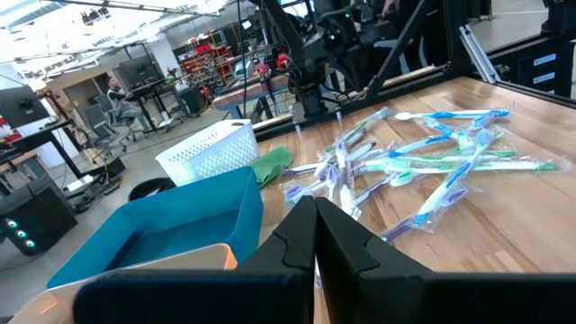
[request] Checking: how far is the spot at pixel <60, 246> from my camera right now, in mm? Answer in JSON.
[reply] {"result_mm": 2981}
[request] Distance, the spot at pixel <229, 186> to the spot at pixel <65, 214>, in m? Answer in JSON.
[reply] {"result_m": 3.788}
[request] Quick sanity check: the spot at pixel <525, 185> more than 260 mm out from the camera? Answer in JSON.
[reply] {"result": true}
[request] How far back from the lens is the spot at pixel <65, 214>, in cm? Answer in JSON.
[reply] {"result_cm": 330.3}
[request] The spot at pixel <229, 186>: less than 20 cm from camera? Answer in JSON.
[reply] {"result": false}
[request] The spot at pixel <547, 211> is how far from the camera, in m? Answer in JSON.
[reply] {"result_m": 0.285}
